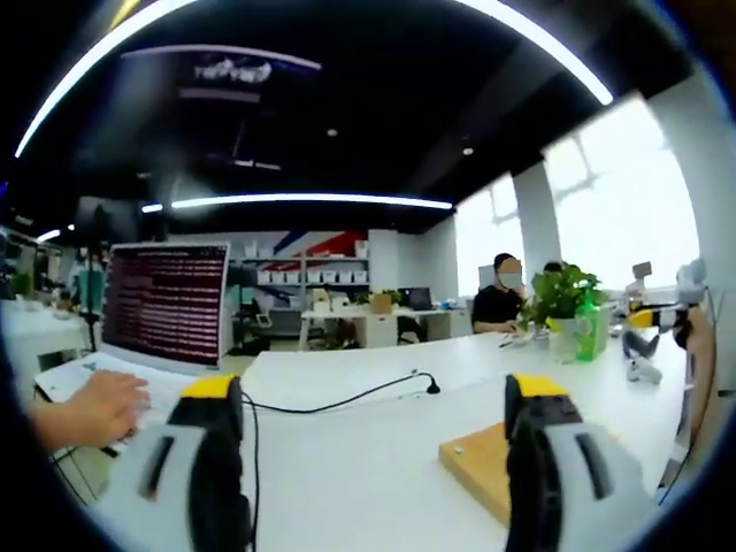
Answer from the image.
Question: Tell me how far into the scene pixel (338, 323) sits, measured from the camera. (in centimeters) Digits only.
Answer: 417.4

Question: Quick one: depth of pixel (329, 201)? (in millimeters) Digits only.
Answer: 4509

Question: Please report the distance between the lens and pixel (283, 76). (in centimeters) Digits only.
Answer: 152.4

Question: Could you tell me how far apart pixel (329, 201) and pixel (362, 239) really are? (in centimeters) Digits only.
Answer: 131.6

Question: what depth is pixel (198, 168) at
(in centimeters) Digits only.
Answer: 249.3

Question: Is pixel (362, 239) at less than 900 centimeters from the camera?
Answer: Yes

